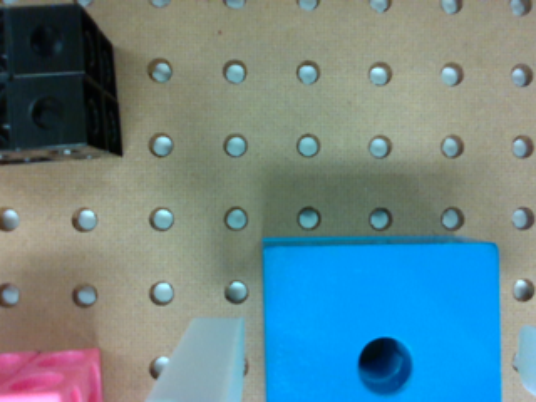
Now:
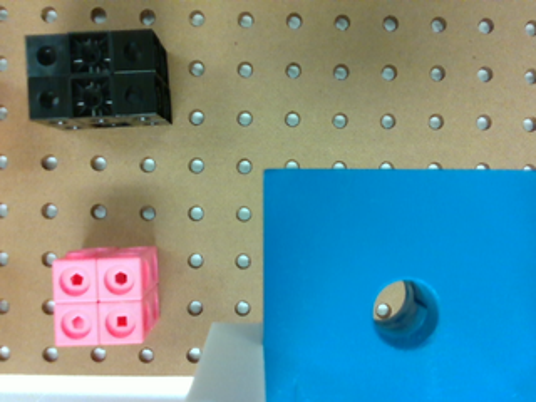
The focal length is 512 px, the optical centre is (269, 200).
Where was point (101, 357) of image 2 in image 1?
out of view
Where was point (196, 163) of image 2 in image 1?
[162, 215]
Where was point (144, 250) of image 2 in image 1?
[79, 359]
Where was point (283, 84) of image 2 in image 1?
[294, 93]
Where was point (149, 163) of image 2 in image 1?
[88, 217]
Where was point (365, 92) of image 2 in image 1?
[417, 105]
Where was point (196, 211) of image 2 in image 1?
[163, 290]
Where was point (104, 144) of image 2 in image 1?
[15, 190]
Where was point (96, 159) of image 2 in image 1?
[3, 214]
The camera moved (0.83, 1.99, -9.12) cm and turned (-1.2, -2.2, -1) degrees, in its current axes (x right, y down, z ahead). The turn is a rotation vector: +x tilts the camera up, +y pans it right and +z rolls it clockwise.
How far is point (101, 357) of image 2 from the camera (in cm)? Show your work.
Same point in image 1: out of view, so can't triangulate
Depth ~ 26.5 cm
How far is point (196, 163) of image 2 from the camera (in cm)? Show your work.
Same point in image 1: (162, 215)
Lens distortion: small
Without the rotation = (162, 215) rotated by (1.2, 2.2, 1) degrees = (182, 203)
Disparity in y = 203 - 163 = 40 px
Pixels from centre = 203 - 200 = 3 px
Depth = (focal length * move down - pixels from centre * move ahead) / disparity = (512 * 1.99 - 3 * (-9.12)) / 40 = (1018.88 - (-27.36)) / 40 = 1046.24 / 40 = 26.2 cm
